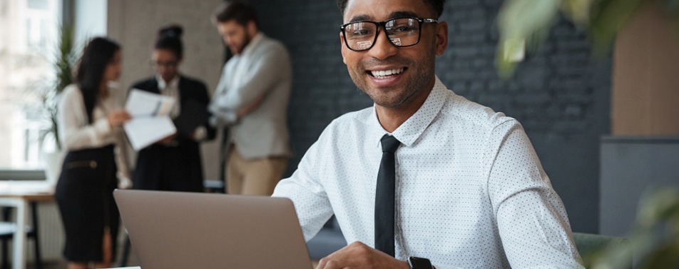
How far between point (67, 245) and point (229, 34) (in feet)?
4.70

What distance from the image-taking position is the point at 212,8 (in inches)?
267

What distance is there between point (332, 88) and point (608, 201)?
372 cm

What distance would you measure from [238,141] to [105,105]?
0.83 metres

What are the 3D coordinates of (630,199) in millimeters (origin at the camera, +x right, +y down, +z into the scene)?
(917, 205, 2806)

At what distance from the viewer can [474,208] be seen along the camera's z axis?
62.4 inches

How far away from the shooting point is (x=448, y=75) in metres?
5.68

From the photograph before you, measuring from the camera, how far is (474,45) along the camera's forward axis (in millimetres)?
5530

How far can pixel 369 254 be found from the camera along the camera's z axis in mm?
1234

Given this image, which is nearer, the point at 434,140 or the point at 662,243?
the point at 662,243

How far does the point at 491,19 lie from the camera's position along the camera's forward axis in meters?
5.41

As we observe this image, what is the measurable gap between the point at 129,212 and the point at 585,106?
4.12 metres

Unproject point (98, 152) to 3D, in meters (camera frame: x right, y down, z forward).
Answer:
(-1.16, 0.09, 4.23)

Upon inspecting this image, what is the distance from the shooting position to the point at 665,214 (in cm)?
37

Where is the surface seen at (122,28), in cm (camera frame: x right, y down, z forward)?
(-153, -75, 622)

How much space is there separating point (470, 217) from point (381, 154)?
23 centimetres

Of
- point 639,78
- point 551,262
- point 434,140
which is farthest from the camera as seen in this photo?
point 639,78

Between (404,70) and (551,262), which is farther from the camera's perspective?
(404,70)

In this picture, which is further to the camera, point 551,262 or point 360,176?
point 360,176

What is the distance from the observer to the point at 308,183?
1825 mm

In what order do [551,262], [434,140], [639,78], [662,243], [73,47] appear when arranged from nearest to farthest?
[662,243], [551,262], [434,140], [639,78], [73,47]

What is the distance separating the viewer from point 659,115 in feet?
12.8

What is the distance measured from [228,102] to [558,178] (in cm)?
193
